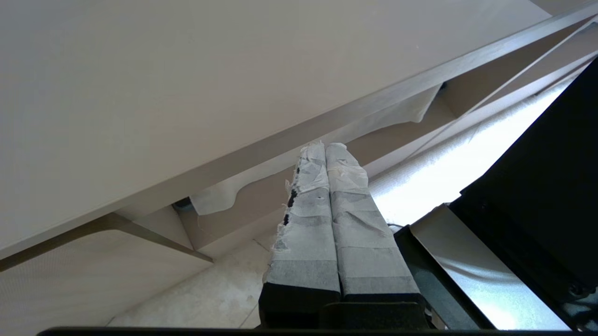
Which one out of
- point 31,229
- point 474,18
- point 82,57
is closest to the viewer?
point 31,229

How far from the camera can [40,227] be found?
0.177 meters

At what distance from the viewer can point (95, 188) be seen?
188 millimetres

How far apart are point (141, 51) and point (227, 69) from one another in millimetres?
64

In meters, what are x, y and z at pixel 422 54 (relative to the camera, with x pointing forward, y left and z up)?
(0.263, -0.107, 0.104)

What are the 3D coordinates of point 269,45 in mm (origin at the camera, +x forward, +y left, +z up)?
(243, 25, 103)

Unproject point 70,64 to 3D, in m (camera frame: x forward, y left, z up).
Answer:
(0.212, 0.163, 0.077)

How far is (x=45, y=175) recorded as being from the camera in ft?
0.610

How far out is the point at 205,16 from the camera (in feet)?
0.795

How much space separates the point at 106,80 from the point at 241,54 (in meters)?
0.098

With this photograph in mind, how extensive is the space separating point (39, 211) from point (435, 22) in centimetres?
34.0

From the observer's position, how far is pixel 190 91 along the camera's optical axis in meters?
0.218

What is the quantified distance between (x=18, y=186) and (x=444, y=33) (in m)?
0.346

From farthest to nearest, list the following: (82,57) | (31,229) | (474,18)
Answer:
(474,18), (82,57), (31,229)

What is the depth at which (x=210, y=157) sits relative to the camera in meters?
0.206

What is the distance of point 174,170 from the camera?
199mm

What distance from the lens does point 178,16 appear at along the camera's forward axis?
9.40 inches

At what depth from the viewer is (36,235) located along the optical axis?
0.176m

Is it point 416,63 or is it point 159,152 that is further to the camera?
point 416,63

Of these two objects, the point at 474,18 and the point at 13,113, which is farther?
the point at 474,18

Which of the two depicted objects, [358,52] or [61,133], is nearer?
[61,133]

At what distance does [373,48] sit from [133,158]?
0.678 feet
